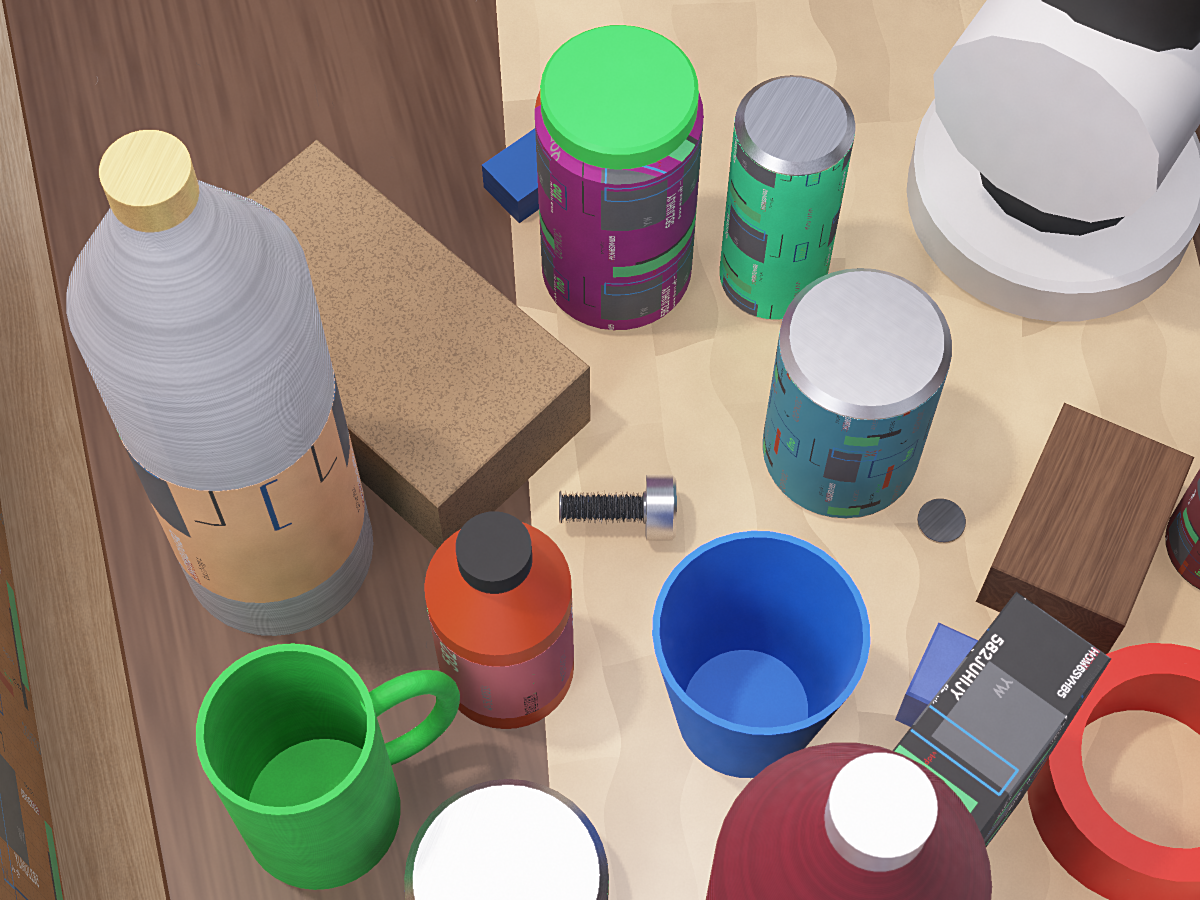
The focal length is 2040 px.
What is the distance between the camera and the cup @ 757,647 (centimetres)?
around 91.8 cm
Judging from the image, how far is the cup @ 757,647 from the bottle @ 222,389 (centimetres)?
around 30.4 cm
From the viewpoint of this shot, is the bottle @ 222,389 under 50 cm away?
no
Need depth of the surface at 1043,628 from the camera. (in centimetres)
around 73.8 cm
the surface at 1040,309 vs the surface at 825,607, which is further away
the surface at 1040,309
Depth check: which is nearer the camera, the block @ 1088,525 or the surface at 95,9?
the block @ 1088,525
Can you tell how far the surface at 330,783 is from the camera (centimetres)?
around 89.4 cm
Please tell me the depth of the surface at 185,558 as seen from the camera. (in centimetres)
around 87.6 cm
